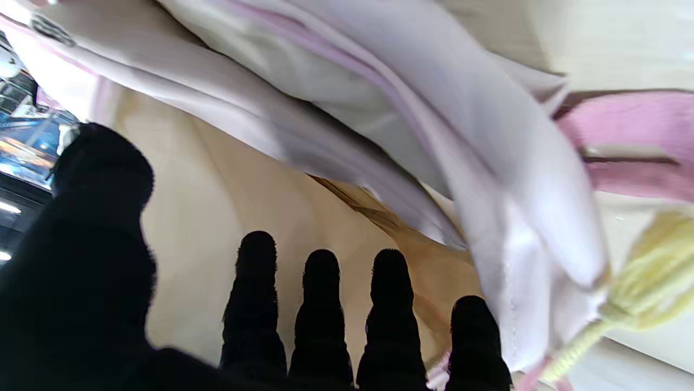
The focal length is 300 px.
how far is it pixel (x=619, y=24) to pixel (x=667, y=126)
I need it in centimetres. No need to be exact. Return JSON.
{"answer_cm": 4}
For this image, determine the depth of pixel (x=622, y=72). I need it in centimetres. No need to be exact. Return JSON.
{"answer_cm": 8}
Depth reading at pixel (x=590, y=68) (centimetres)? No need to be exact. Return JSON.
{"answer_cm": 9}
